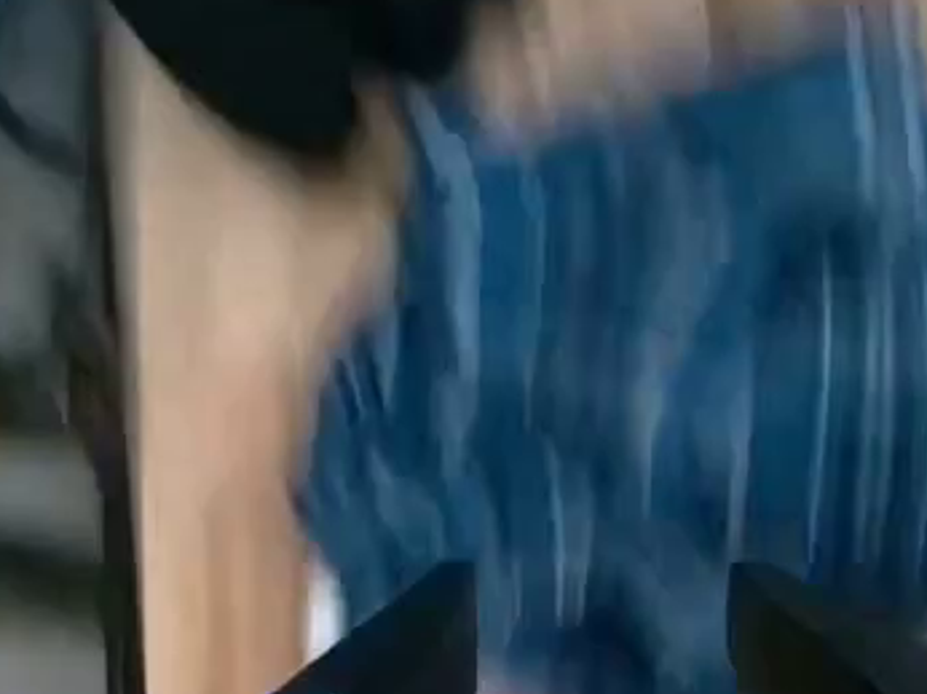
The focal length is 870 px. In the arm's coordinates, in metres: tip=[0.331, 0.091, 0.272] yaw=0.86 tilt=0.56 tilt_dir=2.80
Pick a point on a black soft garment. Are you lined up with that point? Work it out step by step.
Black soft garment: at (263, 30)
Going straight down, the gripper lands at: (710, 591)
Error right in the image: about -0.201 m
Error up in the image: about 0.264 m
Image right, in the arm's axes = (cos(yaw), sin(yaw)) = (cos(0.86), sin(0.86)) = (0.652, 0.758)
Image up, in the arm's axes = (-sin(yaw), cos(yaw)) = (-0.758, 0.652)
Move = error right * image right + error up * image up = -0.201 * (0.652, 0.758) + 0.264 * (-0.758, 0.652) = (-0.331, 0.020) m
Target = tip + move = (0.331, 0.091) + (-0.331, 0.020) = (0.000, 0.111) m
Distance to move = sqrt((-0.331)^2 + 0.020^2) = 0.332 m
Lined up (within 0.02 m)? 0.332 >= 0.02, so no
